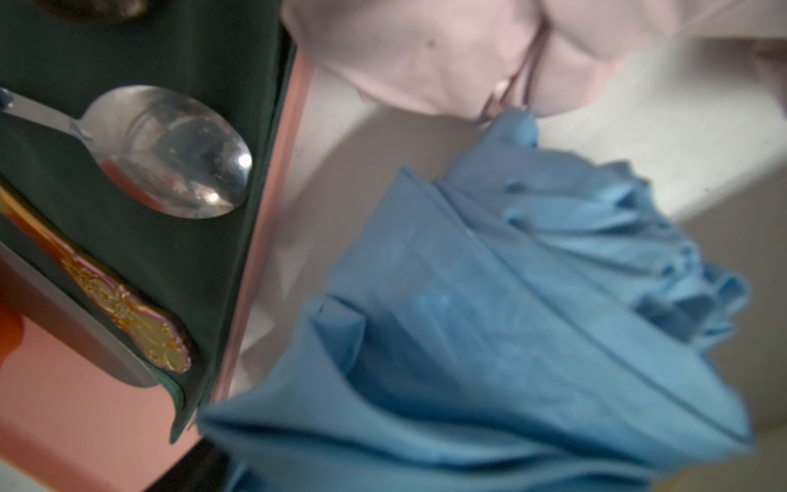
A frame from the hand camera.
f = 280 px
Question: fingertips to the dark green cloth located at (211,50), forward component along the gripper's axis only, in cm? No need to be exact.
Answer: Approximately 4 centimeters.

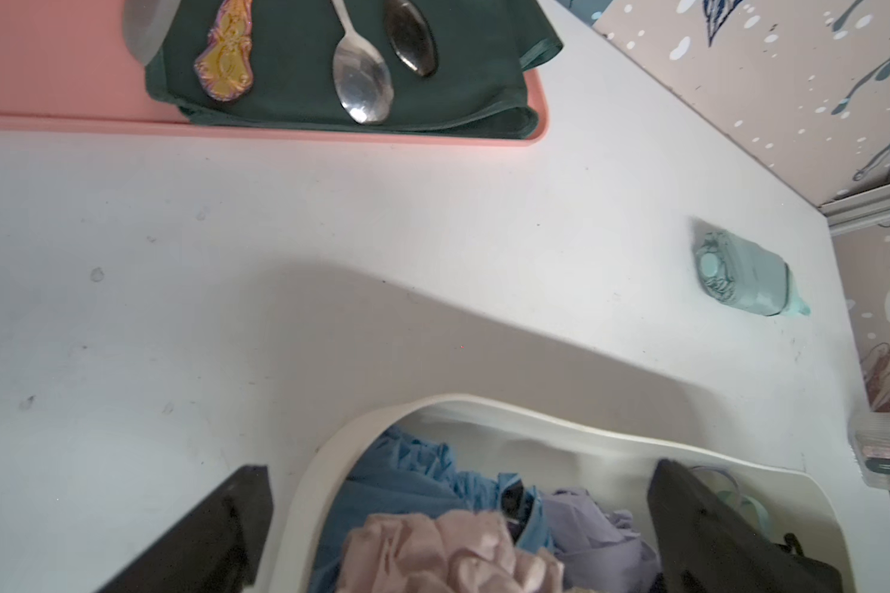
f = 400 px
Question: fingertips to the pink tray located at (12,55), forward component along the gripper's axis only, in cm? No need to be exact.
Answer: Approximately 12 centimeters.

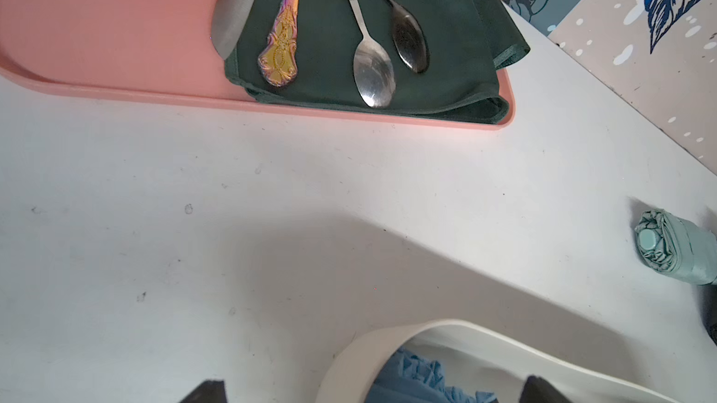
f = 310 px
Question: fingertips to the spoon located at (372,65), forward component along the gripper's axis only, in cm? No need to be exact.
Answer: Approximately 21 centimeters.

